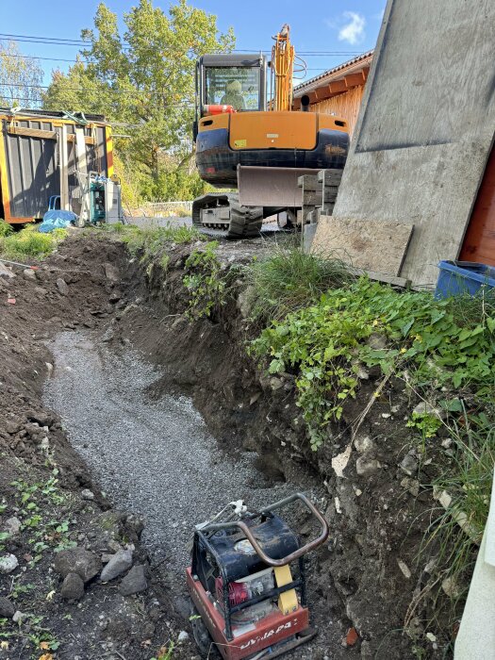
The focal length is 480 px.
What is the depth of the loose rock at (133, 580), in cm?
243.8
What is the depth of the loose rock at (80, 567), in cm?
240.0
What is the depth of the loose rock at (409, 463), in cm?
206.2
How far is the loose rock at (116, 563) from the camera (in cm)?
250.0
